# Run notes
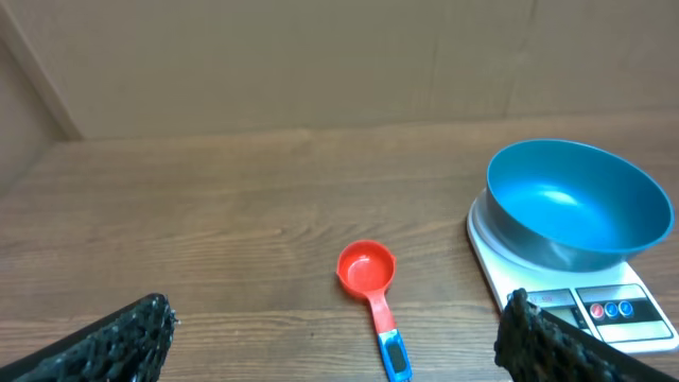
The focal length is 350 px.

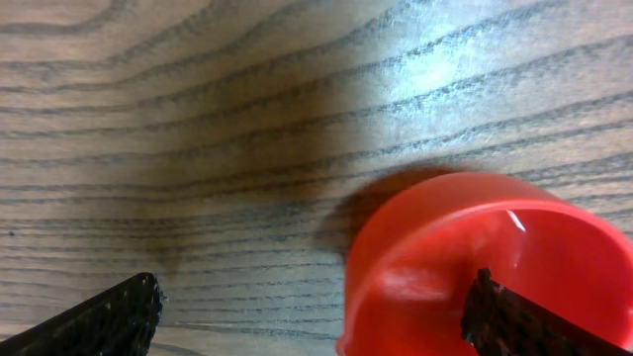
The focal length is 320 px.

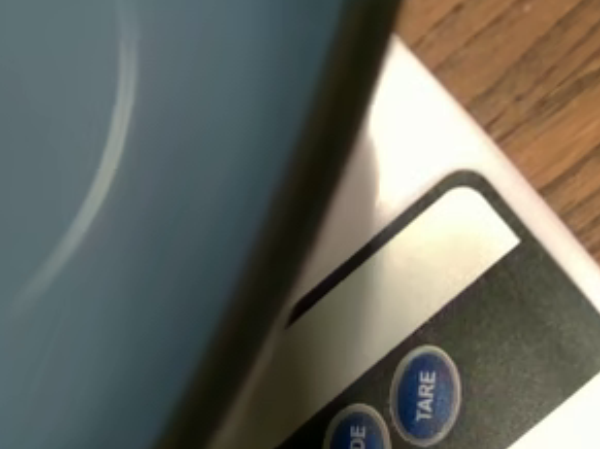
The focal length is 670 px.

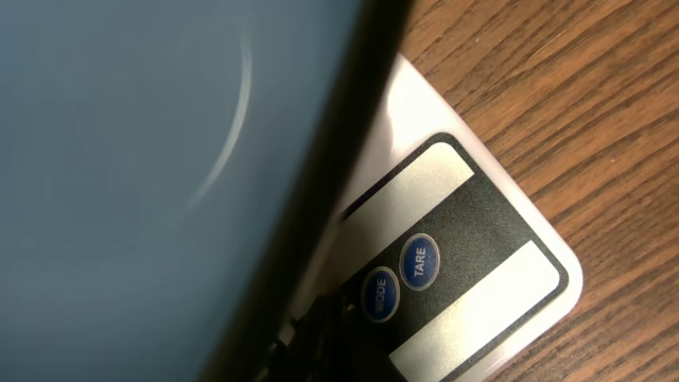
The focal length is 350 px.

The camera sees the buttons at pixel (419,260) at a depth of 9.5 cm.
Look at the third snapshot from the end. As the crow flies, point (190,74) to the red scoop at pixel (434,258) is 9.0 cm.
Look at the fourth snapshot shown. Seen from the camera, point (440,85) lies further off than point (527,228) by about 2.3 cm.
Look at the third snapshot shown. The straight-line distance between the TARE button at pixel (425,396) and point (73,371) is 5.6 cm.
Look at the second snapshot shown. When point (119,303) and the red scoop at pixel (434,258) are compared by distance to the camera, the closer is point (119,303).
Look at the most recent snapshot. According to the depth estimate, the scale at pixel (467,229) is 9.4 cm from the camera.
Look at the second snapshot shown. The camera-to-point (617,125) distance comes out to 8.8 cm.
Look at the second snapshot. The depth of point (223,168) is 9.7 cm.
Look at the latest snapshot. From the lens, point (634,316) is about 10.4 cm away.
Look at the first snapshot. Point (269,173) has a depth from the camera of 55.5 cm.
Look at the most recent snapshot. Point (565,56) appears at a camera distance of 11.1 cm.
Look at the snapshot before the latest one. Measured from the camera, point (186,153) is 10.7 cm away.
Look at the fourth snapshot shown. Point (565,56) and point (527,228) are 6.1 cm apart.
